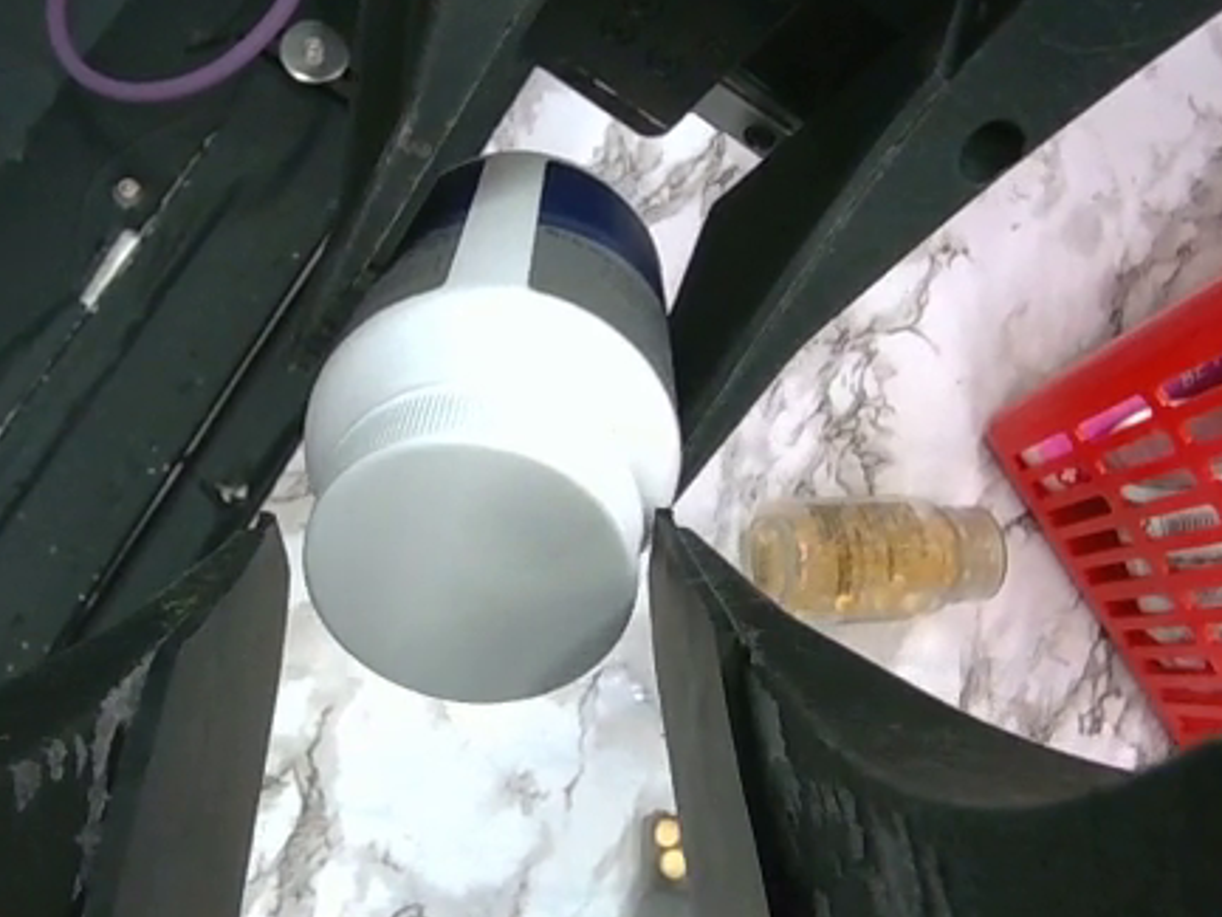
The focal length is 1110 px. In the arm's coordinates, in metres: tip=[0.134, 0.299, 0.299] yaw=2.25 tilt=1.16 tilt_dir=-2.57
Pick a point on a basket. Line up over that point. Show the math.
Basket: pixel (1209, 475)
Going straight down, the gripper lands at: (464, 558)
Error right in the picture ≈ 0.293 m
Error up in the picture ≈ 0.058 m
Picture right, in the arm's axes = (cos(yaw), sin(yaw)) = (cos(2.25), sin(2.25)) = (-0.628, 0.778)
Picture up, in the arm's axes = (-sin(yaw), cos(yaw)) = (-0.778, -0.628)
Move = error right × picture right + error up × picture up = 0.293 × (-0.628, 0.778) + 0.058 × (-0.778, -0.628) = (-0.229, 0.192) m
Target = tip + move = (0.134, 0.299) + (-0.229, 0.192) = (-0.095, 0.491) m
Distance to move = √((-0.229)² + 0.192²) = 0.299 m
Lined up to begin with (within 0.02 m)? 0.299 ≥ 0.02, so no
